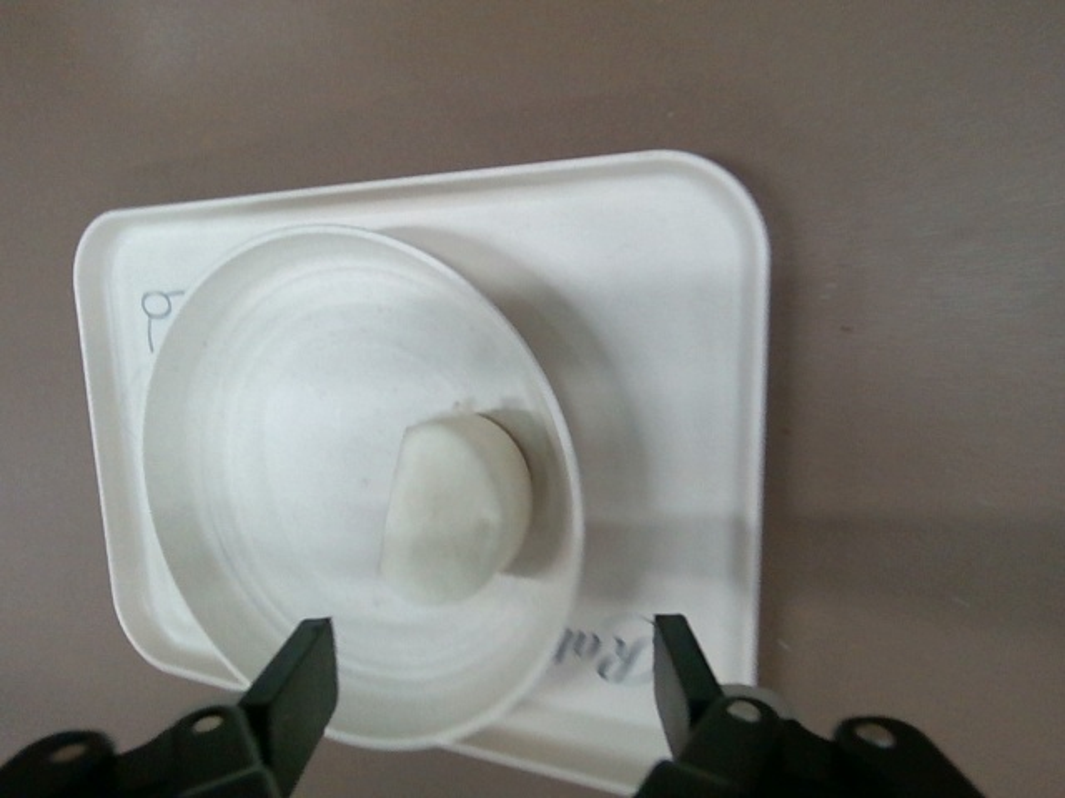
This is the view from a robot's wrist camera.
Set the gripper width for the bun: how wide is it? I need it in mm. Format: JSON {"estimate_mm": 52}
